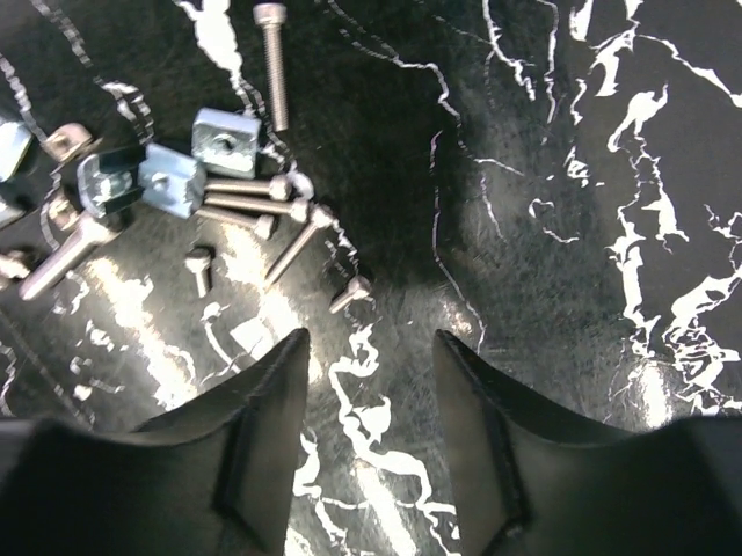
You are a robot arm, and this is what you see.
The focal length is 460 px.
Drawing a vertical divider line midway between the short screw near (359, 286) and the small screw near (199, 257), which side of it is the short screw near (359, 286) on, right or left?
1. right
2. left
1.
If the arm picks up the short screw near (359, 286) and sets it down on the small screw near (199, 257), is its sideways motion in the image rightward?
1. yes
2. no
2.
